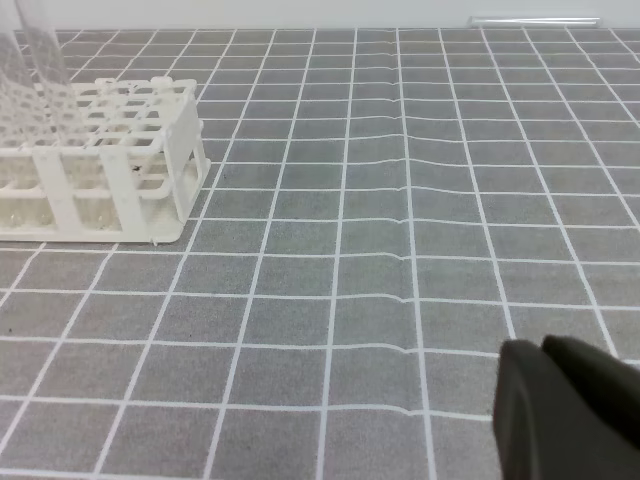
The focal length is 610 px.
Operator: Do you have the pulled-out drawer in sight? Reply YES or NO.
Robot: NO
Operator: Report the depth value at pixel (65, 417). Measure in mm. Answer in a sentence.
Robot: That's 285 mm.
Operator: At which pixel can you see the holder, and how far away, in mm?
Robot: (99, 159), 356 mm
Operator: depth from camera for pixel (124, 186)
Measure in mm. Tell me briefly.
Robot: Somewhere near 365 mm.
